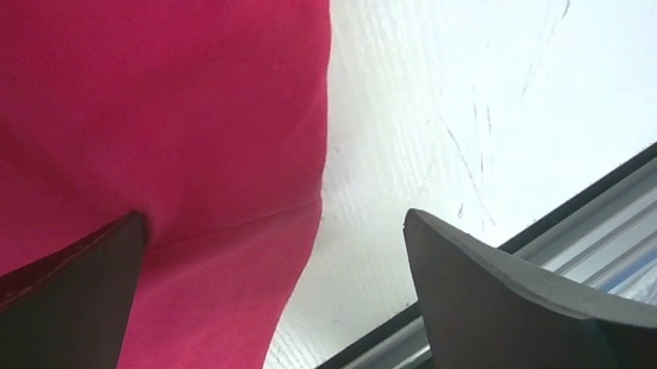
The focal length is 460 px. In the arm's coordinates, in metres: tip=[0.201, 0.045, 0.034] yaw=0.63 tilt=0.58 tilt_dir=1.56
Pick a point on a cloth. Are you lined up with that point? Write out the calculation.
Cloth: pixel (113, 39)
Where the gripper would land: (254, 198)
Gap right in the picture: about -0.040 m
Gap up in the picture: about 0.057 m
Picture right, in the arm's axes = (cos(yaw), sin(yaw)) = (cos(0.63), sin(0.63)) = (0.808, 0.589)
Picture up, in the arm's axes = (-sin(yaw), cos(yaw)) = (-0.589, 0.808)
Move = gap right * picture right + gap up * picture up = -0.040 * (0.808, 0.589) + 0.057 * (-0.589, 0.808) = (-0.066, 0.022) m
New position = tip + move = (0.201, 0.045) + (-0.066, 0.022) = (0.135, 0.067) m
Length of the move = sqrt((-0.066)^2 + 0.022^2) = 0.070 m
Lined up (within 0.02 m)? 0.070 >= 0.02, so no
